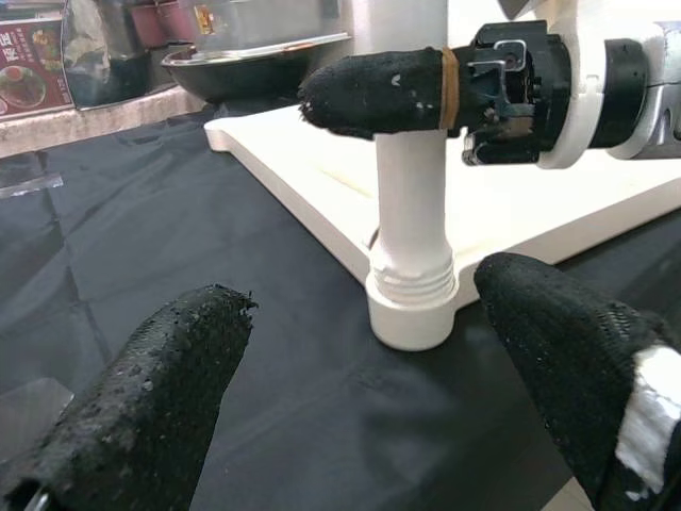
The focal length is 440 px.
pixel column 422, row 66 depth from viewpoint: 15.7 centimetres
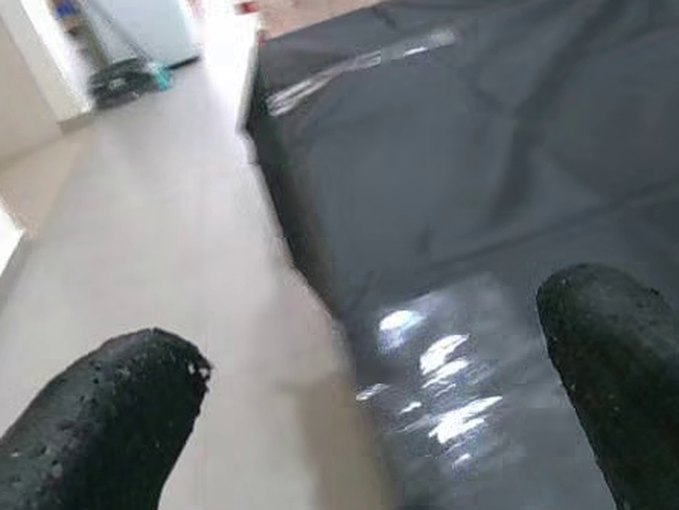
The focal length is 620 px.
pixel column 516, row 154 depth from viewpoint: 38.9 centimetres
